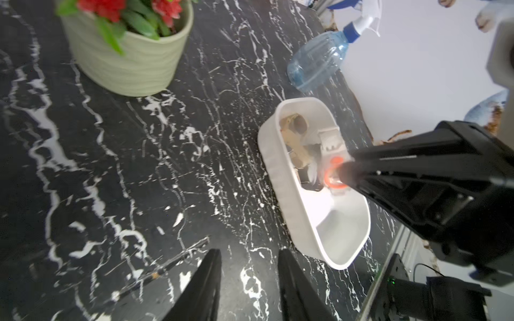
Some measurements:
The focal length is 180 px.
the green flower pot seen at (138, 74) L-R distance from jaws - Left: 0.110 m.
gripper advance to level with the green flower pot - 0.127 m.
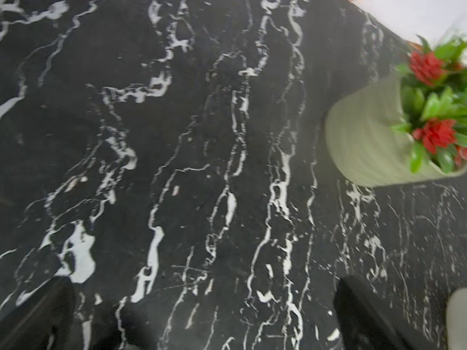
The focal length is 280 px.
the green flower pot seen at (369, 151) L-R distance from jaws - Right: 0.155 m.
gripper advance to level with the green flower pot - 0.164 m.
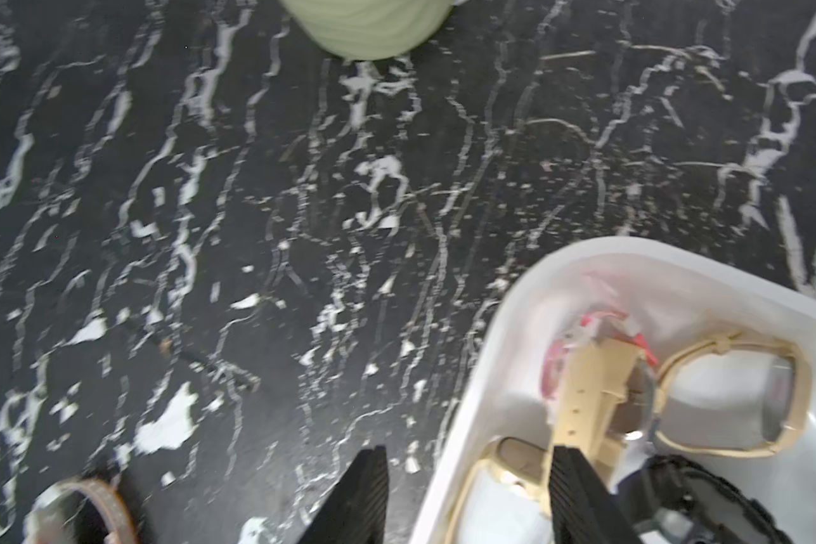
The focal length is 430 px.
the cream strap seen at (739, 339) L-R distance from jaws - Right: 0.113 m.
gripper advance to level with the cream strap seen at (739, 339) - 0.087 m.
